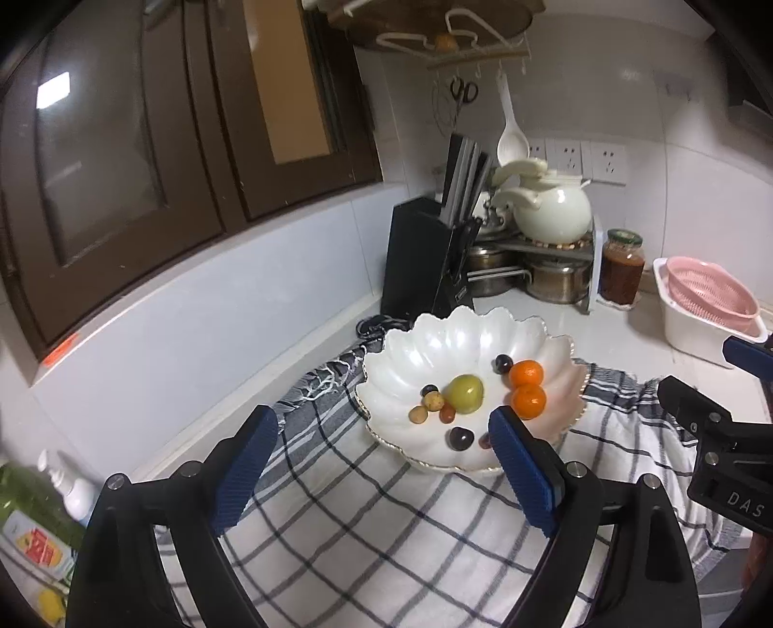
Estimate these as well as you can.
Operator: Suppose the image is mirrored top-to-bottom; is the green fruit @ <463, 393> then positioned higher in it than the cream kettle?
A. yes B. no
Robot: A
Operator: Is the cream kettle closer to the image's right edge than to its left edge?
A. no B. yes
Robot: B
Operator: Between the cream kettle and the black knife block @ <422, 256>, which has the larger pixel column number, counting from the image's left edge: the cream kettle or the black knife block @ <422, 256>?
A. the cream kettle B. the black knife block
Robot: A
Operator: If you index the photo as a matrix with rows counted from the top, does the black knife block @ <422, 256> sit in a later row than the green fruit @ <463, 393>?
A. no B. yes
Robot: A
